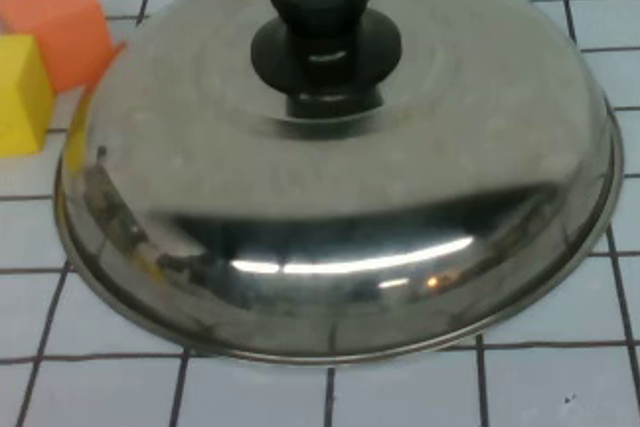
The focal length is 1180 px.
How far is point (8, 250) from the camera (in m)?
0.464
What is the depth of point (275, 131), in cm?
43.4
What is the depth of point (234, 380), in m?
0.418
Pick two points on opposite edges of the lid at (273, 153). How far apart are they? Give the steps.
Physical size ≈ 22.3 cm
Opposite edges: (67, 140), (619, 177)
Size in pixels = √((619 - 67)² + (177 - 140)²) = 553 px
